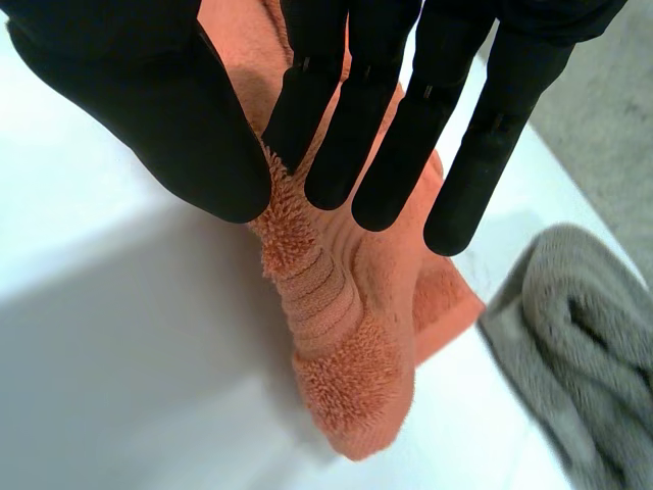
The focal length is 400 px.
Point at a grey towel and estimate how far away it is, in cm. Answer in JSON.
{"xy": [567, 324], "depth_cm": 26.8}
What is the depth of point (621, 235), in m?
0.60
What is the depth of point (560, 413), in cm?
26.8
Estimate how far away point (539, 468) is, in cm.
26.6
